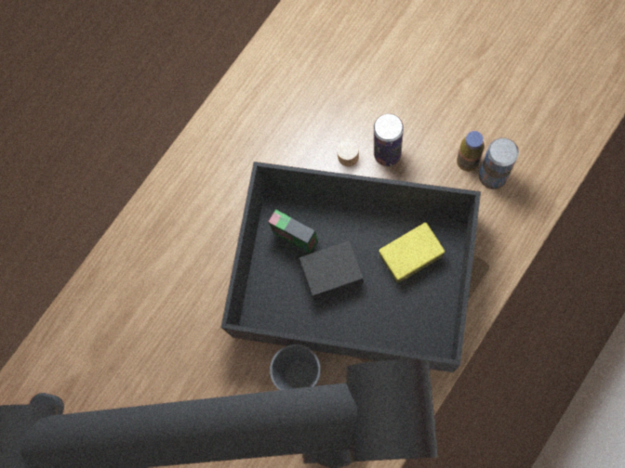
Prompt: The box at x=331, y=270 is how far from the can at x=498, y=162?
Options: 0.69 meters | 0.35 meters | 0.49 meters
Response: 0.35 meters

Prompt: Figure out whether the surface at x=298, y=27 or the can at x=498, y=162 is nearer the camera.
Options: the can at x=498, y=162 | the surface at x=298, y=27
Response: the can at x=498, y=162

Prompt: how far the surface at x=385, y=196 from the surface at x=254, y=333
Options: 0.35 meters | 0.09 meters | 0.05 meters | 0.18 meters
Response: 0.35 meters

Prompt: Please estimate how far the bottle at x=471, y=151 lies from the surface at x=357, y=288.
Options: 0.66 meters | 0.32 meters
Response: 0.32 meters

